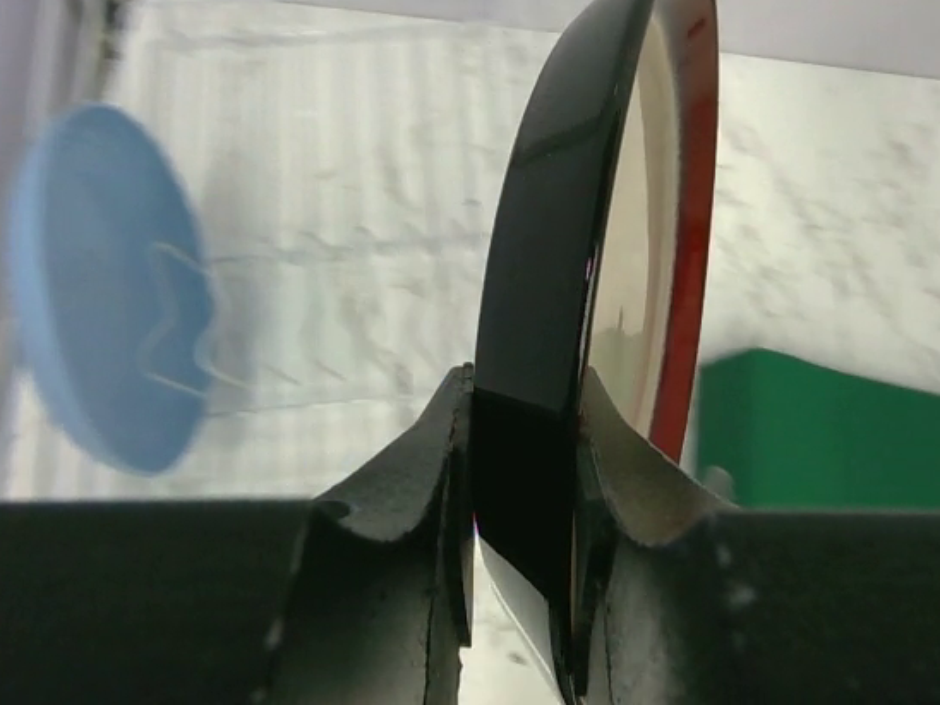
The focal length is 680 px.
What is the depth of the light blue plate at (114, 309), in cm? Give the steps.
Physical size: about 18.1 cm
Opposite edges: (73, 111), (145, 471)
Size in pixels = sqrt((145 - 73)^2 + (471 - 111)^2) = 367 px
Depth = focal length * physical size / size in pixels = 680 * 18.1 / 367 = 33.5 cm
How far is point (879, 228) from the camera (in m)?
0.547
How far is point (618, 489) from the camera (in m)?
0.080
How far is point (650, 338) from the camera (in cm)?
25.3
